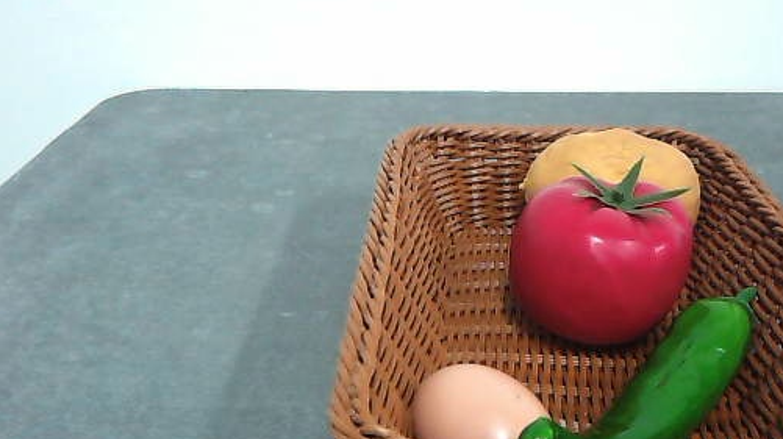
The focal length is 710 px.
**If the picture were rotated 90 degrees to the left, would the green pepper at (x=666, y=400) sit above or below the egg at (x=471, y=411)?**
above

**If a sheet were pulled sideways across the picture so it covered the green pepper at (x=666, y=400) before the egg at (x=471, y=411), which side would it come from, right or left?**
right

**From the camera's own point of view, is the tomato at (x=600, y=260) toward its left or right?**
right

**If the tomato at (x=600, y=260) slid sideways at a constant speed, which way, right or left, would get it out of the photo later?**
left

